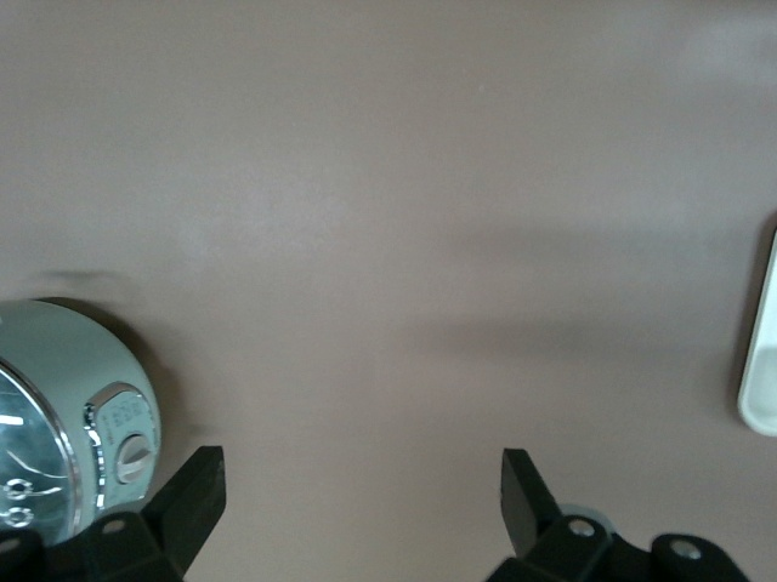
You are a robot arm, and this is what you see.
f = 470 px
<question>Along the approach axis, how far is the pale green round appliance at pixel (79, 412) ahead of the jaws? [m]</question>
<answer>0.196 metres</answer>
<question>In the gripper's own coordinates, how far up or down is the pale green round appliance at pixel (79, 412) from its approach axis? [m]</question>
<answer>down by 0.046 metres</answer>
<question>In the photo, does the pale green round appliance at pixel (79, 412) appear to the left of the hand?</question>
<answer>yes</answer>
